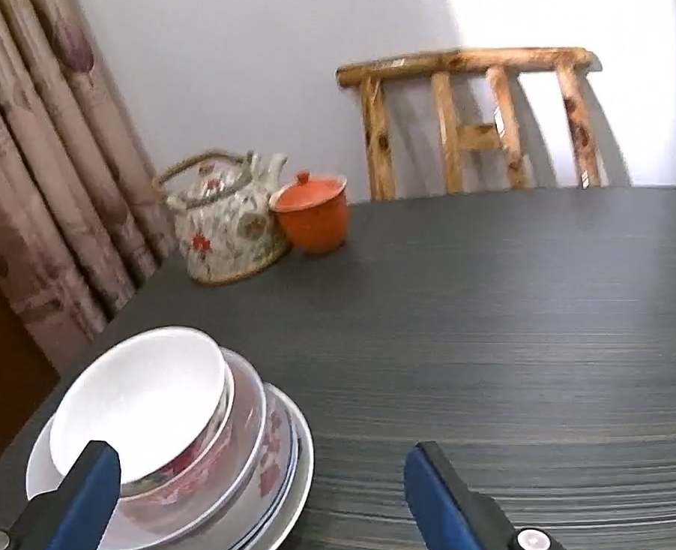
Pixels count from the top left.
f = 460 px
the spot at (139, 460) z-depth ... 7.5 in
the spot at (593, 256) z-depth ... 15.9 in
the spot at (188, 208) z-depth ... 19.5 in
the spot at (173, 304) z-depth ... 20.1 in
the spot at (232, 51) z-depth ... 29.7 in
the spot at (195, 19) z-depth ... 28.8 in
